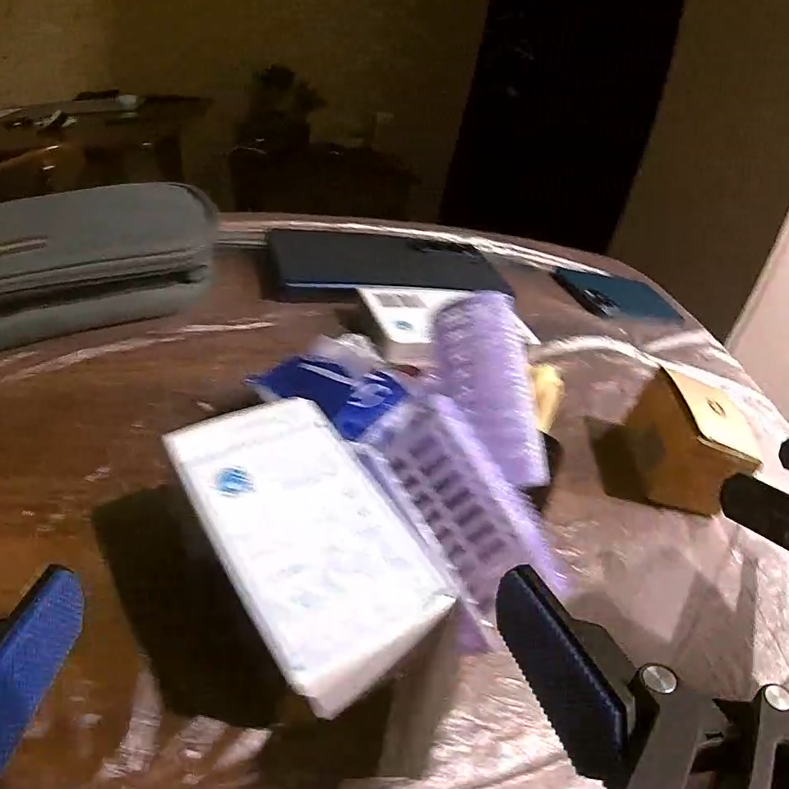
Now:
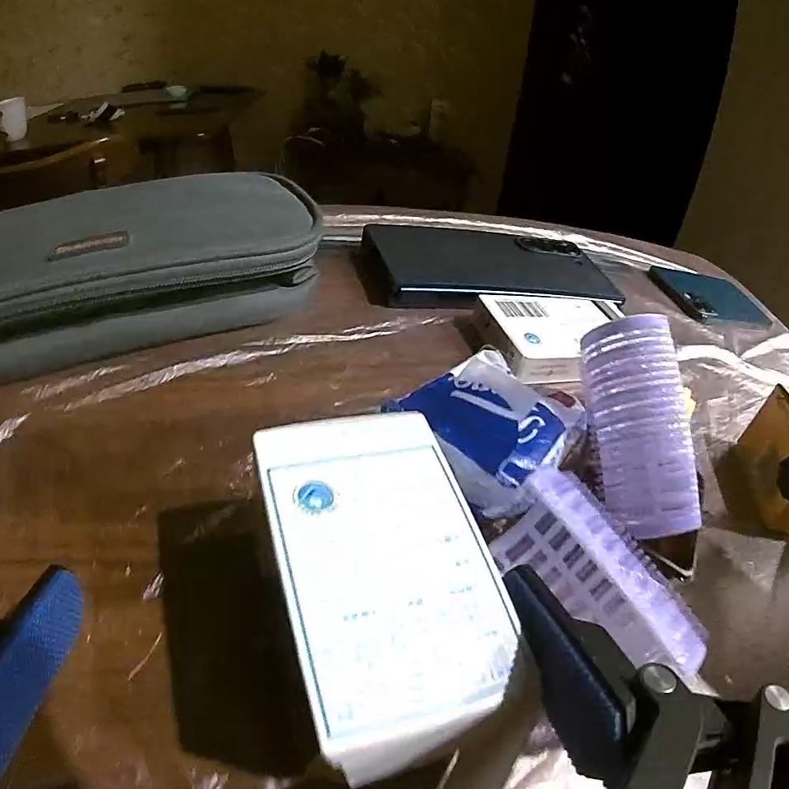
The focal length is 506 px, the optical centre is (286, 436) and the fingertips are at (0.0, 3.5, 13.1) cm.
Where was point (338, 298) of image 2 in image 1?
[232, 294]
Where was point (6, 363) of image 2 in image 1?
out of view
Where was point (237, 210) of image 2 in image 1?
[145, 216]
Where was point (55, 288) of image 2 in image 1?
out of view
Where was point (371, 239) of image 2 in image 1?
[270, 242]
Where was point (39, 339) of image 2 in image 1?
out of view
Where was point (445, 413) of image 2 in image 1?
[296, 384]
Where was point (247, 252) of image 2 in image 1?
[150, 252]
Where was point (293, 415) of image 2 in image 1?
[179, 390]
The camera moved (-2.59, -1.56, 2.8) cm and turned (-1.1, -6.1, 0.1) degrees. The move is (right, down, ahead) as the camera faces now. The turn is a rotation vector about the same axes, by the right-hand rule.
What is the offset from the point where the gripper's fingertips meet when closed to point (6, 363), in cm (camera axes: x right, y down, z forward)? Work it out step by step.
In image 1: out of view, so can't triangulate
Estimated depth ≈ 18.7 cm
Right of the camera ≈ -11.7 cm
Down from the camera ≈ -3.0 cm
Offset = (right, down, depth) - fingertips = (-11.7, -3.0, 18.7) - (0.0, 3.5, 13.1) = (-11.7, -6.5, 5.6) cm
Between the fingers? no
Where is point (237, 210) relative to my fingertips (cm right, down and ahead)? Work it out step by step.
In image 1: (145, 216)
Lens distortion: too large to triangulate
Estimated depth ≈ 22.0 cm
Right of the camera ≈ -2.3 cm
Down from the camera ≈ -10.6 cm
Offset = (right, down, depth) - fingertips = (-2.3, -10.6, 22.0) - (0.0, 3.5, 13.1) = (-2.3, -14.1, 8.9) cm
Between the fingers? no
